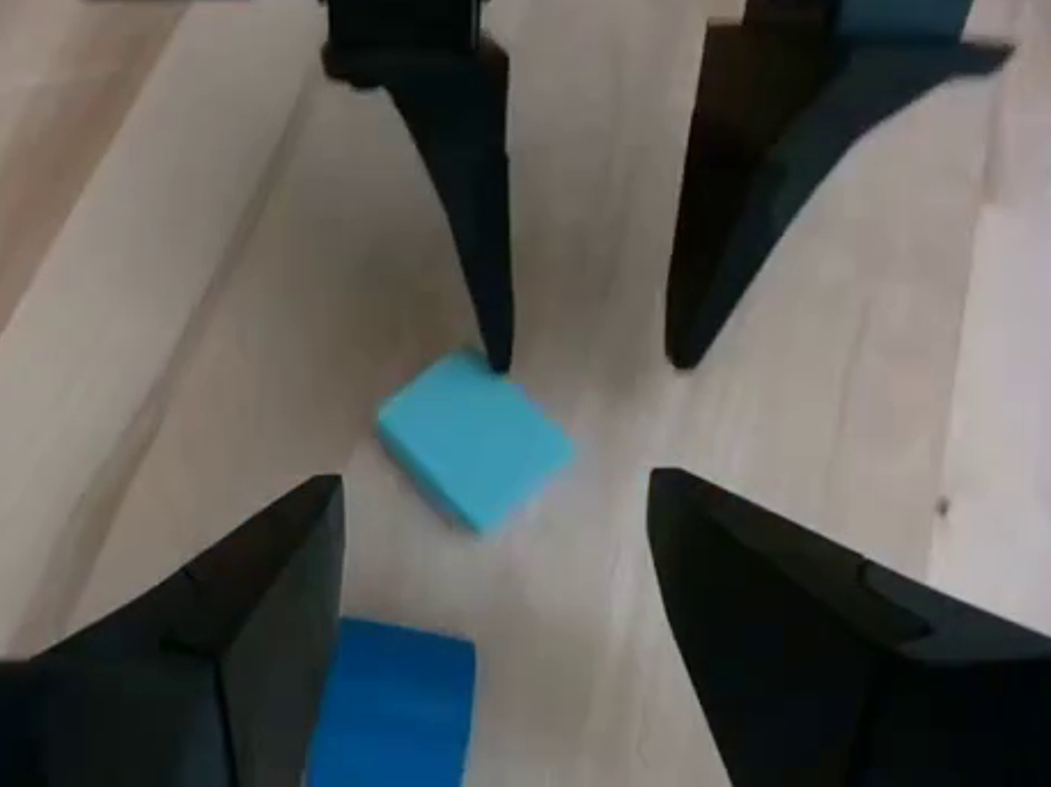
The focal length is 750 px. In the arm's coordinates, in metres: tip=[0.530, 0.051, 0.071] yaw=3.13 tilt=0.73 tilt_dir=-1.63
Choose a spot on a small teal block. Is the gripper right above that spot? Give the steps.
Small teal block: pixel (469, 434)
Going straight down, the gripper lands at: (455, 568)
Gap right in the picture ≈ 0.003 m
Gap up in the picture ≈ 0.027 m
Picture right, in the arm's axes = (cos(yaw), sin(yaw)) = (cos(3.13), sin(3.13)) = (-1.000, 0.012)
Picture up, in the arm's axes = (-sin(yaw), cos(yaw)) = (-0.012, -1.000)
Move = gap right × picture right + gap up × picture up = 0.003 × (-1.000, 0.012) + 0.027 × (-0.012, -1.000) = (-0.003, -0.027) m
Target = tip + move = (0.530, 0.051) + (-0.003, -0.027) = (0.527, 0.024) m
Distance to move = √((-0.003)² + (-0.027)²) = 0.027 m
Lined up (within 0.02 m)? 0.027 ≥ 0.02, so no
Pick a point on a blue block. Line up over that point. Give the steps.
Blue block: pixel (393, 733)
Going straight down, the gripper lands at: (455, 568)
Gap right in the picture ≈ -0.014 m
Gap up in the picture ≈ -0.035 m
Picture right, in the arm's axes = (cos(yaw), sin(yaw)) = (cos(3.13), sin(3.13)) = (-1.000, 0.012)
Picture up, in the arm's axes = (-sin(yaw), cos(yaw)) = (-0.012, -1.000)
Move = gap right × picture right + gap up × picture up = -0.014 × (-1.000, 0.012) + (-0.035) × (-0.012, -1.000) = (0.014, 0.035) m
Target = tip + move = (0.530, 0.051) + (0.014, 0.035) = (0.544, 0.086) m
Distance to move = √(0.014² + 0.035²) = 0.038 m
Lined up already (within 0.02 m)? 0.038 ≥ 0.02, so no
